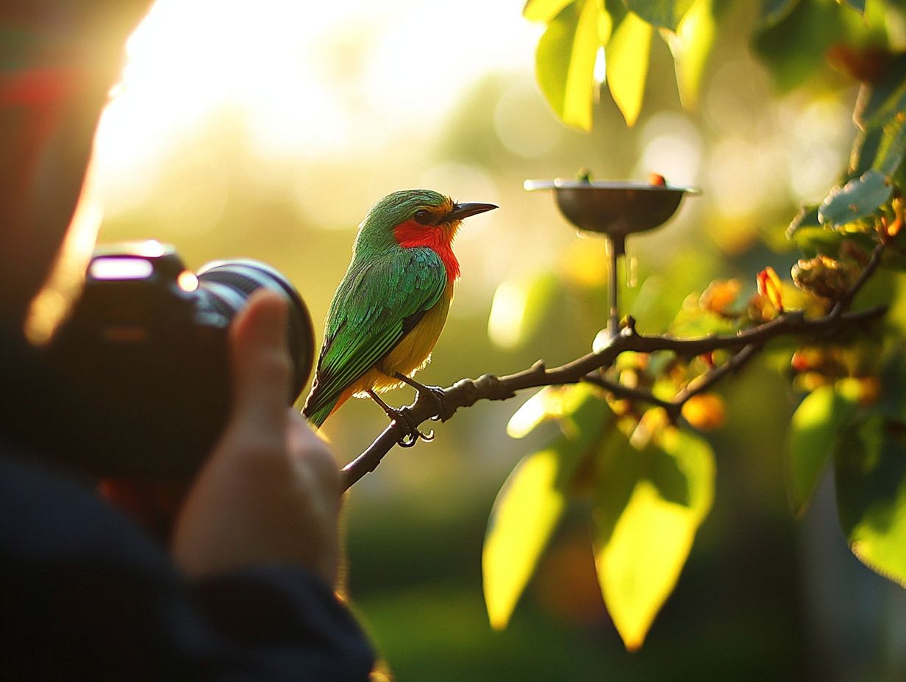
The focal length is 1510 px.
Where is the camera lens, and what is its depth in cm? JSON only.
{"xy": [237, 293], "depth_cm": 65.9}
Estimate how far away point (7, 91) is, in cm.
55.5
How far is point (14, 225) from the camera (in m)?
0.555
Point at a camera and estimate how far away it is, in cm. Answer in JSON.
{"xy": [157, 359], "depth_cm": 59.4}
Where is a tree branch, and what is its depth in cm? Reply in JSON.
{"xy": [605, 361], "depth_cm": 86.7}
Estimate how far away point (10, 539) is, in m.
0.525
